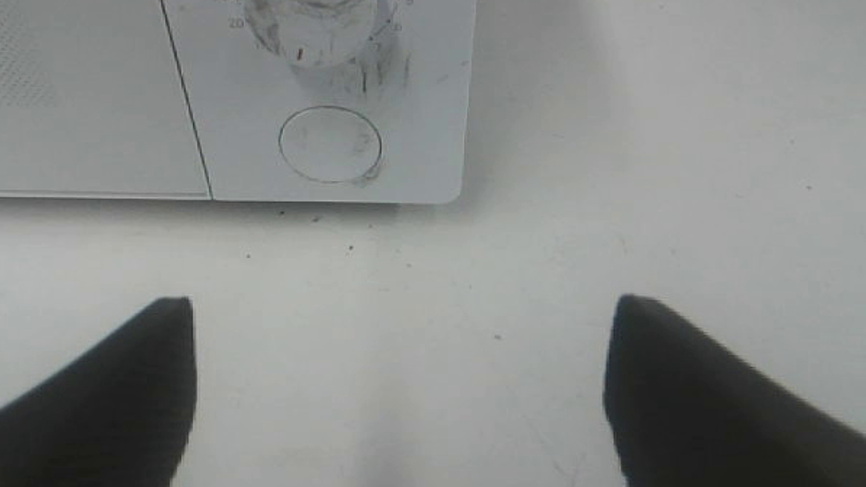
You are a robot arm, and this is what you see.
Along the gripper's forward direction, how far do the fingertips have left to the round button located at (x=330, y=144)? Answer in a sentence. The approach depth from the fingertips to the round button located at (x=330, y=144) is about 13.7 centimeters.
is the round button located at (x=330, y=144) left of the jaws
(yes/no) yes
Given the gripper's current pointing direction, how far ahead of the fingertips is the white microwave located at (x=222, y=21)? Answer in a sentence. Projected onto the approach axis, the distance from the fingertips to the white microwave located at (x=222, y=21) comes to 12.0 centimeters.
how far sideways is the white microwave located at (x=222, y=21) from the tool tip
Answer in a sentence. The sideways correction needed to align the end effector with the white microwave located at (x=222, y=21) is 5.2 centimeters to the left.
